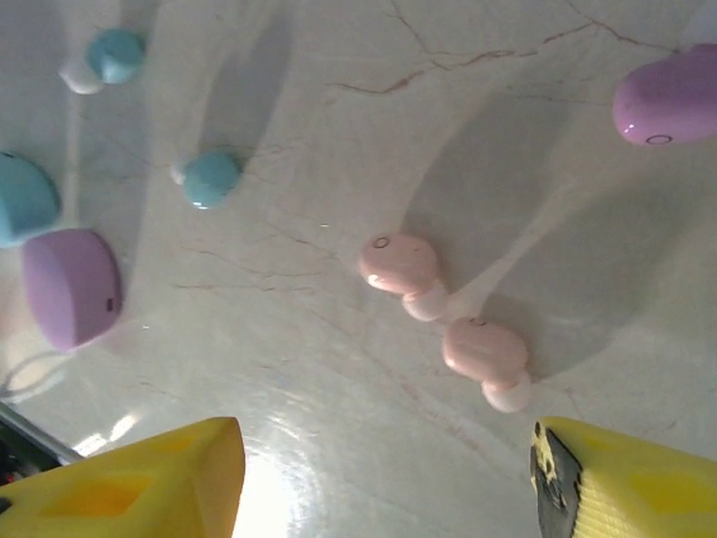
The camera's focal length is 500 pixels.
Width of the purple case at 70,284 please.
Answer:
approximately 5cm
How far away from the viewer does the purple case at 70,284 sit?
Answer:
approximately 21cm
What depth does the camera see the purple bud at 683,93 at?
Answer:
approximately 8cm
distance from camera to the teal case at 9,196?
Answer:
approximately 22cm
